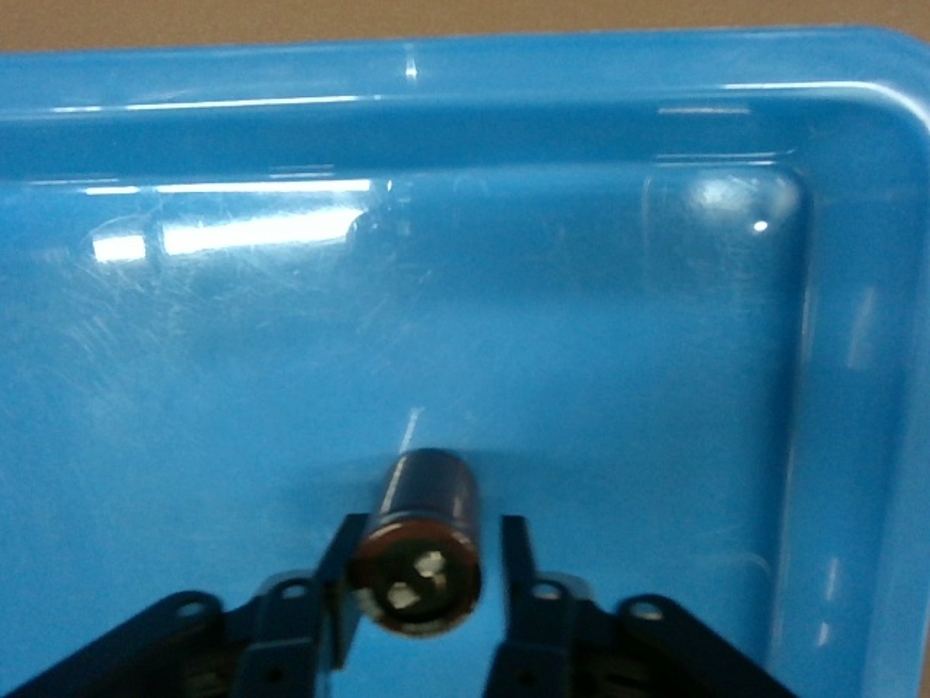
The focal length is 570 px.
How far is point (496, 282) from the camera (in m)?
0.155
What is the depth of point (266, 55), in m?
0.119
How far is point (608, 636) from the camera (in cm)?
11.0
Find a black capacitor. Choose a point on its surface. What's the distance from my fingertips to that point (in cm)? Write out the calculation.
Where the fingertips would meet: pixel (434, 568), depth ≈ 16.4 cm
Black capacitor: pixel (422, 531), depth ≈ 12.2 cm
Ahead = object depth - fingertip depth = 12.2 - 16.4 = -4.2 cm
Right of the fingertips ≈ 0.0 cm
Down from the fingertips ≈ -2.4 cm
Total distance = sqrt(ahead^2 + right^2 + down^2) = sqrt((-4.2)^2 + 0.0^2 + (-2.4)^2) = 4.8 cm
